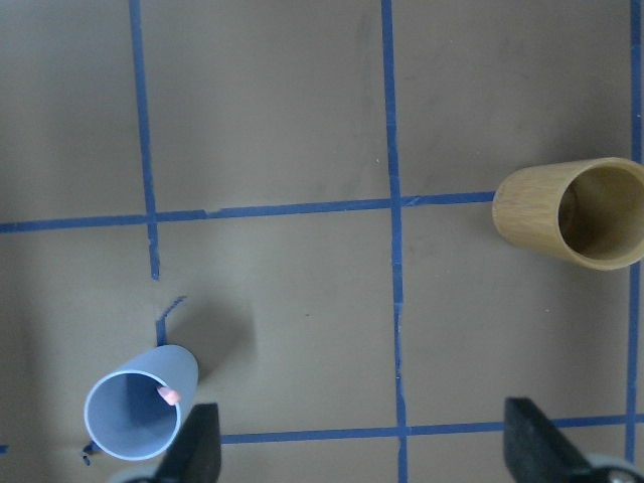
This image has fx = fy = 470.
depth to the cup at (139,403) (metres) = 0.444
viewer distance to point (588,48) (metres) = 0.446
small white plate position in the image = no small white plate in this image
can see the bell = no
